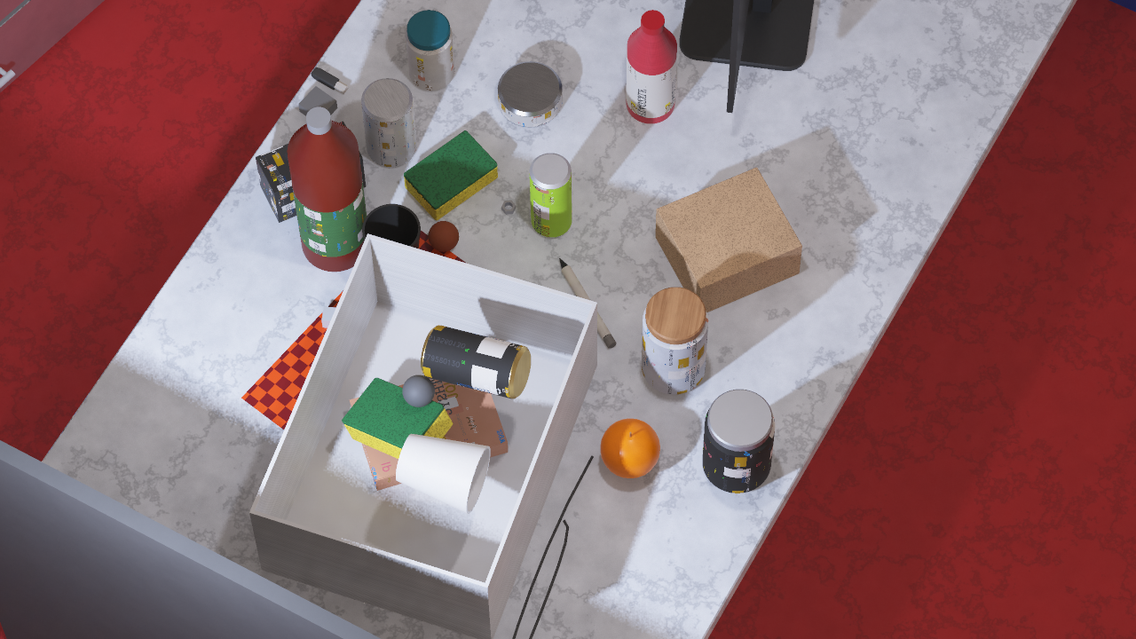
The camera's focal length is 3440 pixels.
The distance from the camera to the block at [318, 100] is 4.5 m.
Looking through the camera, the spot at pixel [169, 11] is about 5.3 m away.
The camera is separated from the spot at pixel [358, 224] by 4.4 m.
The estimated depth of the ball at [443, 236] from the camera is 4.4 m.
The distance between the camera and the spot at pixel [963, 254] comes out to 5.1 m.
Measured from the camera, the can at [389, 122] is 4.4 m away.
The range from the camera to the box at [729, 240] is 4.4 m.
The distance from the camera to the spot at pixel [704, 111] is 4.5 m.
